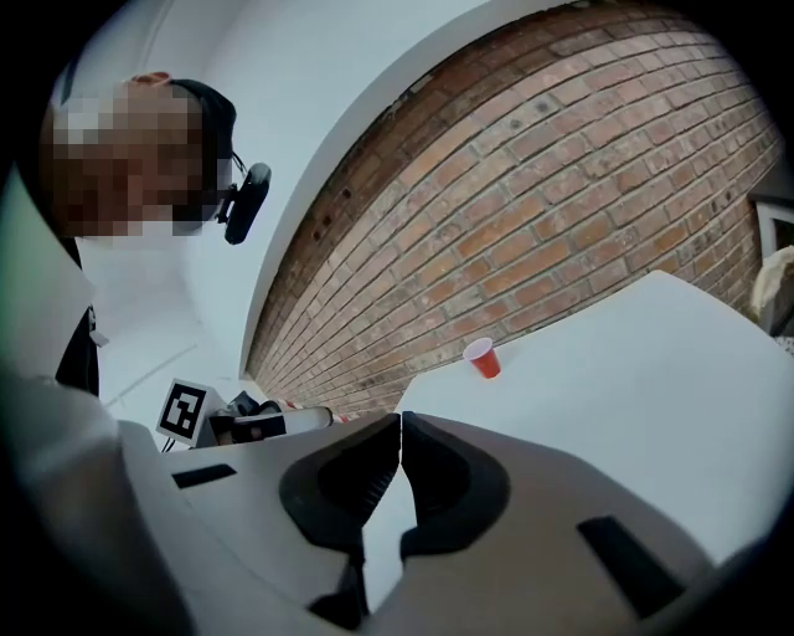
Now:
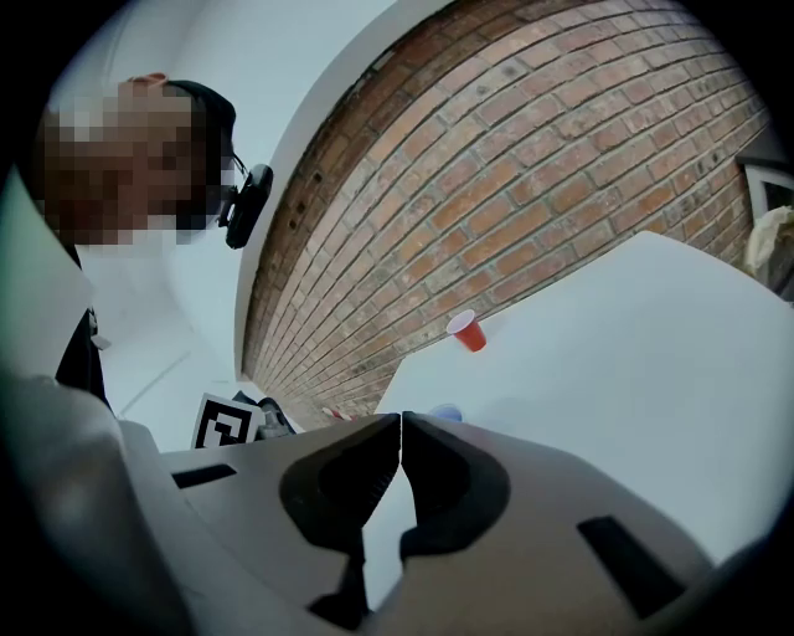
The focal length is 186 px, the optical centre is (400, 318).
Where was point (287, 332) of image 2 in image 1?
[298, 338]
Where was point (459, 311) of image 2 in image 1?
[475, 337]
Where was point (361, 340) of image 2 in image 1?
[373, 355]
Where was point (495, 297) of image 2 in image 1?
[511, 326]
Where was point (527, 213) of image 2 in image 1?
[549, 248]
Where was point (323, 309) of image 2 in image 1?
[338, 321]
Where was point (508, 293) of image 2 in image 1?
[523, 323]
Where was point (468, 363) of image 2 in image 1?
[481, 388]
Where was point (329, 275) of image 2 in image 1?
[348, 289]
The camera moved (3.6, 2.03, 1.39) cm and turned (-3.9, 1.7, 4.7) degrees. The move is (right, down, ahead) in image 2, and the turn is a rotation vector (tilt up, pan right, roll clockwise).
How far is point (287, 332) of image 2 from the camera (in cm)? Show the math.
In image 1: (298, 338)
Lens distortion: too large to triangulate
Depth by eye ≈ 95.7 cm
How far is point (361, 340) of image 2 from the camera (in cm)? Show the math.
In image 1: (373, 355)
Lens distortion: small
With the camera's turn undone = (373, 355) rotated by (3.9, -1.7, -4.7) degrees = (370, 344)
Shift in x = 370 - 361 = 9 px, too small to triangulate
Depth by eye ≈ 75.5 cm
